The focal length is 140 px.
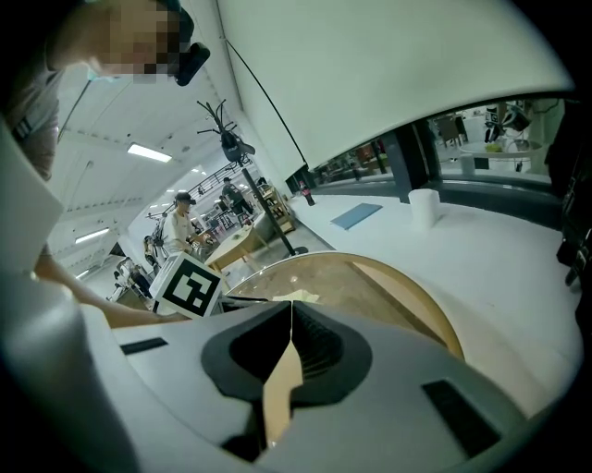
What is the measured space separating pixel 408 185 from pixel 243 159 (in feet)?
3.898

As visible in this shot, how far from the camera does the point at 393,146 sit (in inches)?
15.37

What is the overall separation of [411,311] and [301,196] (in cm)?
225.3

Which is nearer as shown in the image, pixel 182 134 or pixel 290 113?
pixel 290 113

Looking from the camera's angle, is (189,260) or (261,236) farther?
(261,236)

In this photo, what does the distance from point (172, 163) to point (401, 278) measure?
4.837m

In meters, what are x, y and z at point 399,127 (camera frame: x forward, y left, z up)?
(0.345, -0.365, 0.369)

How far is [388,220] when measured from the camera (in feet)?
1.546

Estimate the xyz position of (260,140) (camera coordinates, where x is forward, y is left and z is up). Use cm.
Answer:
(252.3, 67.5, 192.3)

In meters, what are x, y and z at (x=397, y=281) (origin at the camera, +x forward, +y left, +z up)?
(0.208, -0.184, -0.083)

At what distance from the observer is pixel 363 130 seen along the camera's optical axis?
0.424 meters

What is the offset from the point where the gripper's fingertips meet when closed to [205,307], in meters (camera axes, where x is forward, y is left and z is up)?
(0.031, 0.095, -0.032)

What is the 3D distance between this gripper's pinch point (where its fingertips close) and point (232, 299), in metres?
0.119

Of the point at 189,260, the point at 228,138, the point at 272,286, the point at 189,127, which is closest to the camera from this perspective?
the point at 189,260

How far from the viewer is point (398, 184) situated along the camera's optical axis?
0.471 metres

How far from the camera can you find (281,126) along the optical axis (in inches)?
43.73

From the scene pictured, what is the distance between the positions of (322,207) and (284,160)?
1100 mm

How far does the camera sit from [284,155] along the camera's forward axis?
1639 mm

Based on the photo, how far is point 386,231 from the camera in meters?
0.430

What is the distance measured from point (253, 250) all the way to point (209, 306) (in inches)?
88.56

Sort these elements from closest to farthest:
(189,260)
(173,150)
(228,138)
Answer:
(189,260)
(228,138)
(173,150)

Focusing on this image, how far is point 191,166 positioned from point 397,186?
191.89 inches

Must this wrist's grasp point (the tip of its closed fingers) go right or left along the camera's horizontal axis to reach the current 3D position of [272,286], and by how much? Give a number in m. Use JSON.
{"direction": "left", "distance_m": 0.061}

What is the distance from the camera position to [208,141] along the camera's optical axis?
10.358 feet

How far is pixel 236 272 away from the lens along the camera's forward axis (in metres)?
1.865

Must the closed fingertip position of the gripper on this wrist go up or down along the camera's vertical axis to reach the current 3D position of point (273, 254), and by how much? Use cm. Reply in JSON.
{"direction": "down", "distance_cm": 20.5}

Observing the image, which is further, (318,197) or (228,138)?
(318,197)
